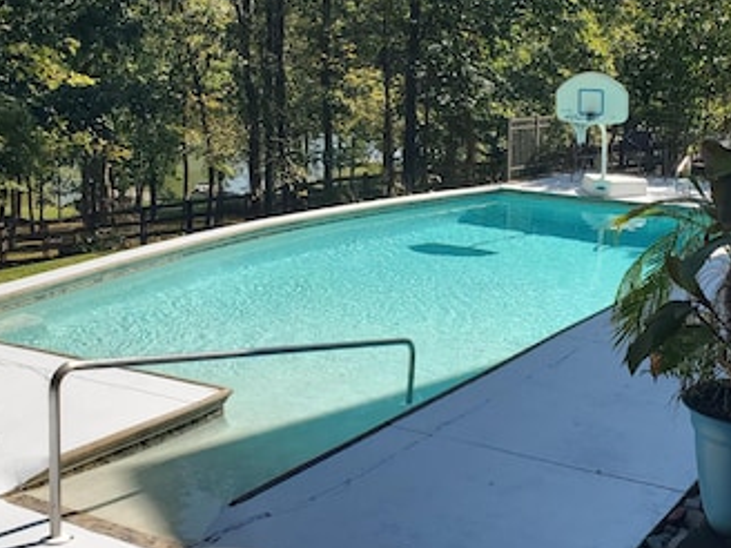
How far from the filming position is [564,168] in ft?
55.2

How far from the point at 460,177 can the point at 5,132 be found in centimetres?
931

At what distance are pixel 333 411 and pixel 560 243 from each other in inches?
249

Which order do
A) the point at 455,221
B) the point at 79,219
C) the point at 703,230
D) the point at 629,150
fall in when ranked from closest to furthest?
the point at 703,230 → the point at 455,221 → the point at 629,150 → the point at 79,219

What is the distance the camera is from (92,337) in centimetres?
818

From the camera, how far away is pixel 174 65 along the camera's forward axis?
2000 centimetres

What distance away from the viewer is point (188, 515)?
452cm

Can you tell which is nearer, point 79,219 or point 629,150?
point 629,150

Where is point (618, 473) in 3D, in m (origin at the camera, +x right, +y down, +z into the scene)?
(1.15, 0.91, 4.24)

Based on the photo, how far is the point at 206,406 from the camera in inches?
225

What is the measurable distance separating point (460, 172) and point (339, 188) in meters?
3.43

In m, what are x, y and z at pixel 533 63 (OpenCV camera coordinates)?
(3.54, -4.44, 19.58)

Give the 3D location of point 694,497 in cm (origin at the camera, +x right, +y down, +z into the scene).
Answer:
(141, 96, 397)

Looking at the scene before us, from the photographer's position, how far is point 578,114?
1463cm

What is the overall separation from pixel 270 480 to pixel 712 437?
2.27 meters

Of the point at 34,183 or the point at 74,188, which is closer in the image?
the point at 34,183

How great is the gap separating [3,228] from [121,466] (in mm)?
14944

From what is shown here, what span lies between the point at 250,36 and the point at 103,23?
4.56 metres

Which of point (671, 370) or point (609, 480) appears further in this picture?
point (609, 480)

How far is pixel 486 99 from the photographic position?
19533mm

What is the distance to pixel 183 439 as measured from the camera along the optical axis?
216 inches

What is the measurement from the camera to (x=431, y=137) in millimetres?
21282

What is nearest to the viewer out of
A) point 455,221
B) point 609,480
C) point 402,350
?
point 609,480
